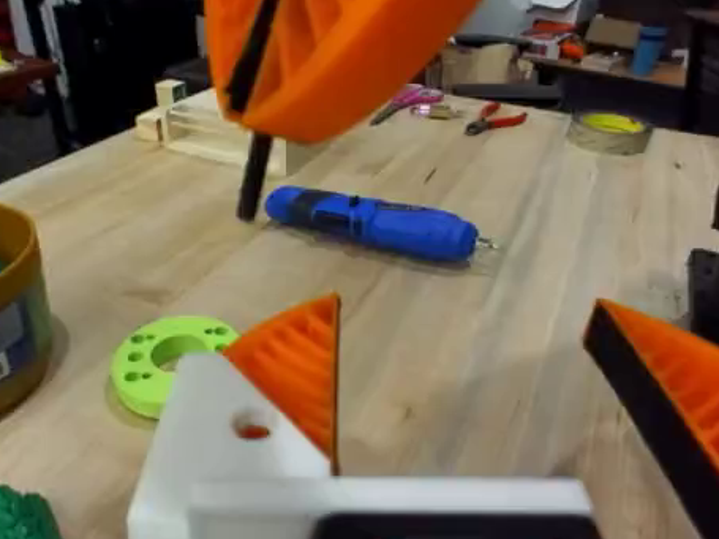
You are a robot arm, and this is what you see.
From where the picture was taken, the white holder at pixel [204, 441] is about 0.12 m away.
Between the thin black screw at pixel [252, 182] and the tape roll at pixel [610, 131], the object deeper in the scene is the tape roll.
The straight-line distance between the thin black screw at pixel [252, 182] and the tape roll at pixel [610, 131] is 0.76 m.
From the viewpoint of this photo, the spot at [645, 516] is 0.33 m away.
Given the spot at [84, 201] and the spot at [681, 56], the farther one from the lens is the spot at [681, 56].
